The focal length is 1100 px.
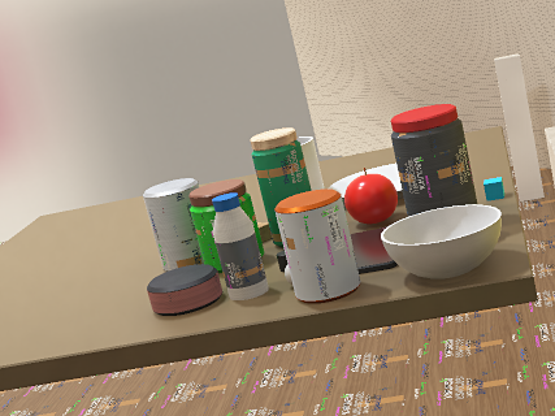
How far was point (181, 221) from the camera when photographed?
1420mm

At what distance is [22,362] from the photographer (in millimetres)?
1235

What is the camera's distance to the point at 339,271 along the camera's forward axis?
1.177 m

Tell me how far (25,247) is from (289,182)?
0.599 meters

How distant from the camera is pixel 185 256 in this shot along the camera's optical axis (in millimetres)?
1430

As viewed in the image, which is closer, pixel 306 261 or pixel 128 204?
pixel 306 261

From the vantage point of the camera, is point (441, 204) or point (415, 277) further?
point (441, 204)

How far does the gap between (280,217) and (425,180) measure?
0.214m

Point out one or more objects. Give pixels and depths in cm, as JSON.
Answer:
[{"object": "bottle", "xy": [238, 250], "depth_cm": 124.8}, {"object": "can", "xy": [173, 222], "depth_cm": 142.0}, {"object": "jar", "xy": [432, 159], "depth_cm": 128.8}]

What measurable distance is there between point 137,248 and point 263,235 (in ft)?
0.760

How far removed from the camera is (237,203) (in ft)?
4.107

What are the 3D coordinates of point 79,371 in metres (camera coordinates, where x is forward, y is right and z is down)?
(1.224, -0.219, 0.181)

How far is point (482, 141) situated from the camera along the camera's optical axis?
179.2 cm

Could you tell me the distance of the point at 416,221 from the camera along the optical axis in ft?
4.078

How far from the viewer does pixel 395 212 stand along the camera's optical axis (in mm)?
1482

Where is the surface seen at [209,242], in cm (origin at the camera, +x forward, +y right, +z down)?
(138.1, -8.5, 4.3)

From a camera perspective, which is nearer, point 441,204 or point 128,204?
point 441,204

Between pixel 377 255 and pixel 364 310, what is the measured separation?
0.140 metres
